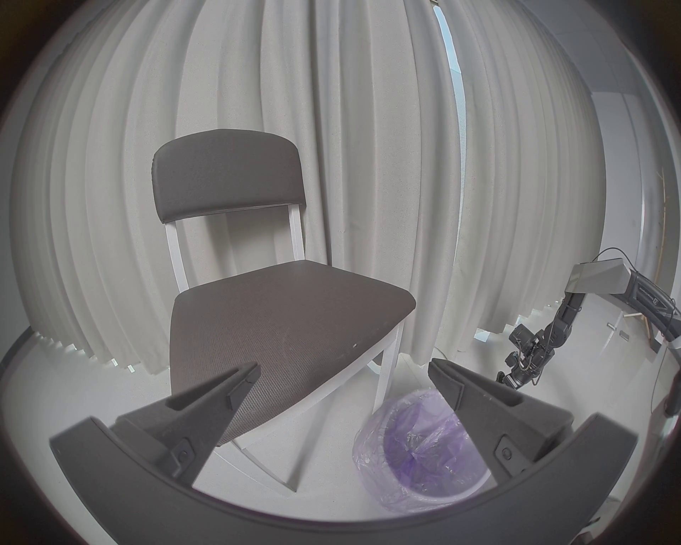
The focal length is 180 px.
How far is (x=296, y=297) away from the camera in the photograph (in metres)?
0.308

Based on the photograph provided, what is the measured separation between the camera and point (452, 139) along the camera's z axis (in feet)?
1.256

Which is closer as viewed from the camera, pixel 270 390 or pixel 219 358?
pixel 270 390

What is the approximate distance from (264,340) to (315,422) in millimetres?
459

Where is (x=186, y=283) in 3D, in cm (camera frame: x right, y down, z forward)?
(-36.5, 2.3, 36.2)

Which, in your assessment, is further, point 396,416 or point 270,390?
point 396,416

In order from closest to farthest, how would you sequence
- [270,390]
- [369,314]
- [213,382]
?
[213,382], [270,390], [369,314]

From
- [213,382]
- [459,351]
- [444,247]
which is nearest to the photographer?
[213,382]

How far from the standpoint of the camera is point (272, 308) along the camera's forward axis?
27.3 centimetres

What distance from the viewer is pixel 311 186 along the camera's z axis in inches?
17.96

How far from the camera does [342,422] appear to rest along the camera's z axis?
466 millimetres

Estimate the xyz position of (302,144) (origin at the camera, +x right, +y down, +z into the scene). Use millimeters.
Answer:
(-96, -338, 417)

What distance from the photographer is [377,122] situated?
428 mm

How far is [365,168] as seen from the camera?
0.456m

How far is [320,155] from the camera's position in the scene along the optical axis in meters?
0.440

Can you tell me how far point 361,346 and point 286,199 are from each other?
42.7 cm

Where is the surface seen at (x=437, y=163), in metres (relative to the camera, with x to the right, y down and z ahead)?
(0.279, -0.314, 0.438)

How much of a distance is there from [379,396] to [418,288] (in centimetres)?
37.1

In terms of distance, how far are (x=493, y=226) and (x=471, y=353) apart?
0.584 meters

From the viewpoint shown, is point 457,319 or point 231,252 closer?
point 231,252

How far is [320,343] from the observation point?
202 millimetres

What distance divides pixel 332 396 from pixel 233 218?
65.5cm

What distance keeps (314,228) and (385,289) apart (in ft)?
0.903
